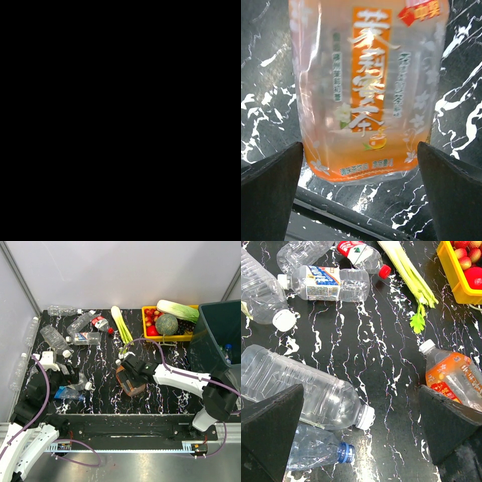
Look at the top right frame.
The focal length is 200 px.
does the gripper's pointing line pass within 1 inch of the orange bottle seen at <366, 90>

no

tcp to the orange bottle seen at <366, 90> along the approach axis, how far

~0.4 inches

